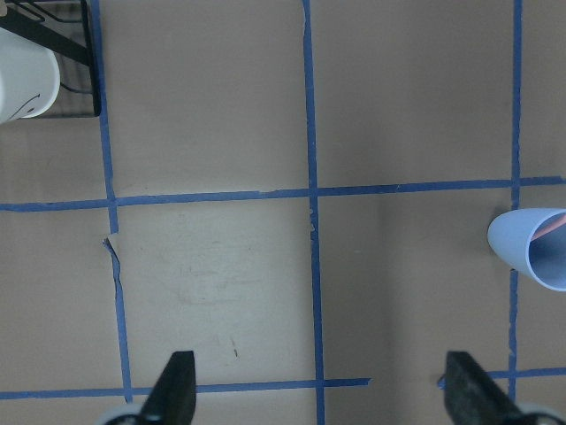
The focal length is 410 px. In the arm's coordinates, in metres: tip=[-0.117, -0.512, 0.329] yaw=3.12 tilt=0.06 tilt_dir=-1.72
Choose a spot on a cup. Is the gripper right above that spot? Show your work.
Cup: at (539, 258)
Spot straight below the gripper: (296, 246)
Offset right in the picture ≈ 0.278 m
Offset up in the picture ≈ -0.015 m
Picture right, in the arm's axes = (cos(yaw), sin(yaw)) = (cos(3.12), sin(3.12)) = (-1.000, 0.022)
Picture up, in the arm's axes = (-sin(yaw), cos(yaw)) = (-0.022, -1.000)
Move = offset right · picture right + offset up · picture up = 0.278 · (-1.000, 0.022) + (-0.015) · (-0.022, -1.000) = (-0.278, 0.021) m
Goal = tip + move = (-0.117, -0.512) + (-0.278, 0.021) = (-0.395, -0.491) m
Distance to move = √((-0.278)² + 0.021²) = 0.279 m
Lined up (within 0.02 m)? 0.279 ≥ 0.02, so no
